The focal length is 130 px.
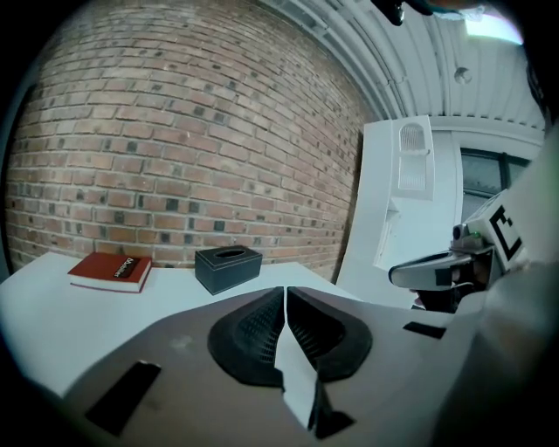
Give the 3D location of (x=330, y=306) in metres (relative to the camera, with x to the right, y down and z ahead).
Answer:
(0.027, 0.046, 0.063)

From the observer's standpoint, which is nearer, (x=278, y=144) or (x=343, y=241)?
(x=278, y=144)

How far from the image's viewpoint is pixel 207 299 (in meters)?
0.303

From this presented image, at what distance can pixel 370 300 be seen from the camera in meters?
0.751

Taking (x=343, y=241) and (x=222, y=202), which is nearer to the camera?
(x=222, y=202)

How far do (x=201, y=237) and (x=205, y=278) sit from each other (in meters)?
0.171

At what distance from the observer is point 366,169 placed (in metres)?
0.882

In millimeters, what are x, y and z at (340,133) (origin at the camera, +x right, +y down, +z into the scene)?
(416, -649, 794)

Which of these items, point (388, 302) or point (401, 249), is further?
point (401, 249)

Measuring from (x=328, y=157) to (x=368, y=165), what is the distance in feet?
1.269

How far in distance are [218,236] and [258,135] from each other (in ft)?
1.444

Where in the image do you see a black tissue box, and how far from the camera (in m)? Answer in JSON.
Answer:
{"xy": [227, 266], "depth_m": 0.348}

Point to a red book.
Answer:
(109,271)

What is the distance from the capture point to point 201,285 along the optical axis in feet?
1.140

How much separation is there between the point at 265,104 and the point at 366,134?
907 mm

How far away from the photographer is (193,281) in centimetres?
35.5

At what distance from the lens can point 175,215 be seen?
37.7 centimetres

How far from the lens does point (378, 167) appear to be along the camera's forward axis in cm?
80.4

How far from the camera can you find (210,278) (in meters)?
0.320
